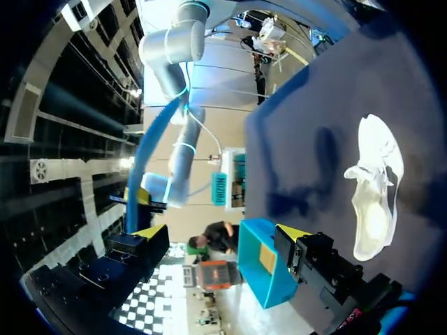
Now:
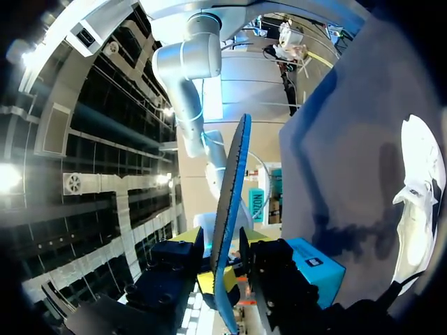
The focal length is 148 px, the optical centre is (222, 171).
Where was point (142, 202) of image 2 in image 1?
[107, 187]
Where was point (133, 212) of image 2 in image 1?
[97, 198]
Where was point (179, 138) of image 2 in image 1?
[147, 120]
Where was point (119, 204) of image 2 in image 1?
[83, 190]
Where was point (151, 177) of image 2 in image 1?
[115, 161]
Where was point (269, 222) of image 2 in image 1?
[232, 206]
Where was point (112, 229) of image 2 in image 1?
[78, 217]
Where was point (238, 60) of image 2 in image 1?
[215, 47]
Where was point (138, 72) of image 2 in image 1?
[111, 51]
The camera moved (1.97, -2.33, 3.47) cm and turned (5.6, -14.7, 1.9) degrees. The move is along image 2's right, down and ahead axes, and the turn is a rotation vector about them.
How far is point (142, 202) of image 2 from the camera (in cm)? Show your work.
In image 1: (107, 187)
Lens distortion: too large to triangulate
Depth by eye ≈ 555.4 cm
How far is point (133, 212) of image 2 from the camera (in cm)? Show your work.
In image 1: (97, 198)
Lens distortion: too large to triangulate
Depth by eye ≈ 494.4 cm
